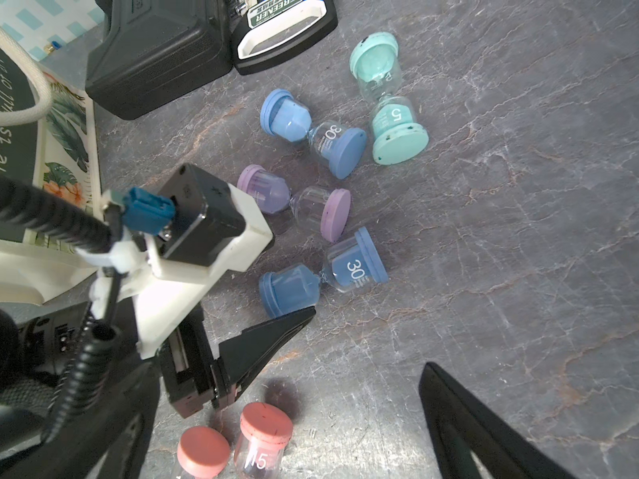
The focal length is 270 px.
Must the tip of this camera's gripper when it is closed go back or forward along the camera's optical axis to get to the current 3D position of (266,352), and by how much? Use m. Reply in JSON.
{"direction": "forward", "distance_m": 0.073}

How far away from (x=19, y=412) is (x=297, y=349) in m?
0.178

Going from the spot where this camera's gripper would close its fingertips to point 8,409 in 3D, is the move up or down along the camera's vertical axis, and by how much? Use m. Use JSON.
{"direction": "down", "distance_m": 0.029}

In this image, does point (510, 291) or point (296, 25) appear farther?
point (296, 25)

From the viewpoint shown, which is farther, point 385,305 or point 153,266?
point 385,305

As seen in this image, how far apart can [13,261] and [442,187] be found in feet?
1.400

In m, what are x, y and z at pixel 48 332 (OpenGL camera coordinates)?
(-0.143, -0.046, -0.127)

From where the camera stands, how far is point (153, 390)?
0.089m

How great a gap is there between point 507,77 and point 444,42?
6.6cm

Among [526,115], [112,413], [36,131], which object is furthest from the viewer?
[36,131]

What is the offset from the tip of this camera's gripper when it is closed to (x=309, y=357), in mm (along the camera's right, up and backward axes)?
(0, -48, -143)

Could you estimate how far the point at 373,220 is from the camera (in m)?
0.249

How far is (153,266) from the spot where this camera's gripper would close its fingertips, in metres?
0.070

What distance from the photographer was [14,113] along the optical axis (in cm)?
22.5

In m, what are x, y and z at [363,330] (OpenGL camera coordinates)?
(0.035, -0.071, -0.232)

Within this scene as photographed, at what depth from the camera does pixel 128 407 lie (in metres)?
0.075

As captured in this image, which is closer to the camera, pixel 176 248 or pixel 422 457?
pixel 176 248

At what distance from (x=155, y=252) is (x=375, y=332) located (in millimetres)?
181

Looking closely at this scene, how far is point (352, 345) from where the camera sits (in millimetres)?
232

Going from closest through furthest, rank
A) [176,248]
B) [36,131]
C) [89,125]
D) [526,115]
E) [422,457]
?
[176,248] → [422,457] → [526,115] → [36,131] → [89,125]

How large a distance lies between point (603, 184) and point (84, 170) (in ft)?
1.817

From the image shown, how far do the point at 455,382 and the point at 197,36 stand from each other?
360mm

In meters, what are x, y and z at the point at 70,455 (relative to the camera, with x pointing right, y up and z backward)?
(-0.056, -0.046, -0.056)

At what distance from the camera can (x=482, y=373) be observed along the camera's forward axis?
208mm

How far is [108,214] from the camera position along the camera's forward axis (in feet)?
0.287

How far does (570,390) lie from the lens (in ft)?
0.641

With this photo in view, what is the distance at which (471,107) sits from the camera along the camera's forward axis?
0.812ft
